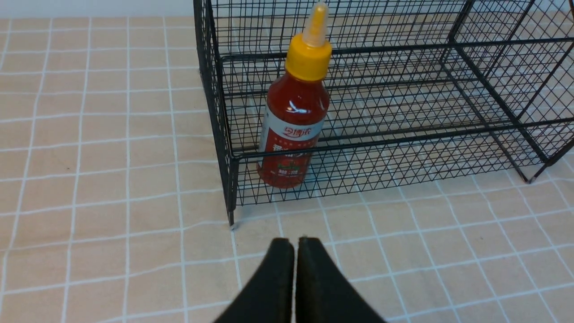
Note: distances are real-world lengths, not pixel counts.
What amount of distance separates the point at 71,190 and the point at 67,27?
10.70 inches

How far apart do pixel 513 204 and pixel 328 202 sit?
0.218 m

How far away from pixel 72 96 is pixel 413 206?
40.9 cm

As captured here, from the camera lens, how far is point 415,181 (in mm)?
466

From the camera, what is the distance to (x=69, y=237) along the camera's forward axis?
37.0 centimetres

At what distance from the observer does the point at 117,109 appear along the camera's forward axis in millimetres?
471

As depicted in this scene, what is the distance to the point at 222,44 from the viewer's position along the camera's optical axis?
1.869ft

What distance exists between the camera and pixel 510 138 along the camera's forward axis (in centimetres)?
53.3

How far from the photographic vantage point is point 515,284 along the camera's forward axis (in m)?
0.404

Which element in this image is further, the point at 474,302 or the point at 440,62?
the point at 440,62

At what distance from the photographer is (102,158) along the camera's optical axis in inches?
16.83

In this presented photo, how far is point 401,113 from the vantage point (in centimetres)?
53.3

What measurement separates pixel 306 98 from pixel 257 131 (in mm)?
176

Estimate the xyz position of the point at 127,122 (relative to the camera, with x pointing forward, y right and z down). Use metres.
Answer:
(0.462, -0.184, -0.050)

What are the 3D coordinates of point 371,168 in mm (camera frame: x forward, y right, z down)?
(469, 96, 2)

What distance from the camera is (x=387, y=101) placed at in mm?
545

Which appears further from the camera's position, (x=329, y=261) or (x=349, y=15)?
(x=349, y=15)

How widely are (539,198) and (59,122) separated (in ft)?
1.815

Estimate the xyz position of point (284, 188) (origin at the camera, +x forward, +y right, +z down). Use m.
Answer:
(0.399, -0.004, 0.021)

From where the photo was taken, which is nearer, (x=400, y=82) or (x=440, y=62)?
(x=400, y=82)

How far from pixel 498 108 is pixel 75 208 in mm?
539

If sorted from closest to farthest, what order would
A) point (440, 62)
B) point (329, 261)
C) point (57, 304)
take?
point (329, 261), point (57, 304), point (440, 62)

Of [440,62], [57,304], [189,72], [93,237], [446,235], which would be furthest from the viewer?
[440,62]
